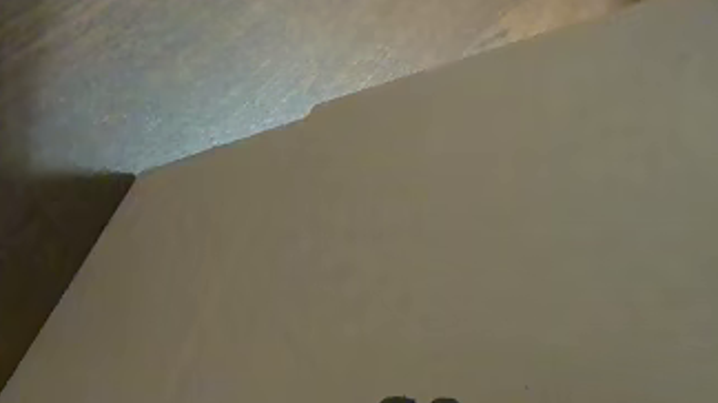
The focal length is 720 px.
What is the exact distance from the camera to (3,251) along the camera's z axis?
0.255m

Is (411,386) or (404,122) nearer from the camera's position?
(411,386)

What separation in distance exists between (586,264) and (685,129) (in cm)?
3.4

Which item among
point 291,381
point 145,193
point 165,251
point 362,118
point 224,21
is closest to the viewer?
point 291,381

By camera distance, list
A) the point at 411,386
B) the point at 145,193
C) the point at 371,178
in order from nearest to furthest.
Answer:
the point at 411,386 < the point at 371,178 < the point at 145,193

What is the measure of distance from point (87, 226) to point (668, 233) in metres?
0.222

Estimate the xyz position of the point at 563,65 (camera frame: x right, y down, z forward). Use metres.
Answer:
(0.050, -0.033, 0.170)

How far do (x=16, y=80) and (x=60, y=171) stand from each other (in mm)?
35

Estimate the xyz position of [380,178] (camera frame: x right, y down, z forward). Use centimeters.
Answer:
(0.6, -0.6, 18.8)

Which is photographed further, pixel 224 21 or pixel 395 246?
pixel 224 21

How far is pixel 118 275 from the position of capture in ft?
0.820

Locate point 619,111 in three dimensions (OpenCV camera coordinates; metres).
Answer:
(0.054, -0.019, 0.145)

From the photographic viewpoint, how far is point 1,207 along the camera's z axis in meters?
0.257

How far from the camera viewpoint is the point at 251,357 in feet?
0.563

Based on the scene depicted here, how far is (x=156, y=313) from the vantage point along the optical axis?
217 millimetres

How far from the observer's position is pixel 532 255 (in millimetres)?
131

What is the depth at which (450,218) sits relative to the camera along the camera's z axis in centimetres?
15.6

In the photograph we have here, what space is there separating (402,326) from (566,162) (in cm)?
4.7

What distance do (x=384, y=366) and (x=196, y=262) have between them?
0.099 metres

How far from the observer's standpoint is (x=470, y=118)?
0.180 meters

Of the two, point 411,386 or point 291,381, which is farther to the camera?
point 291,381

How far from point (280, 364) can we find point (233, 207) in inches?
3.16

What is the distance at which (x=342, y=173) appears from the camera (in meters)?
0.203
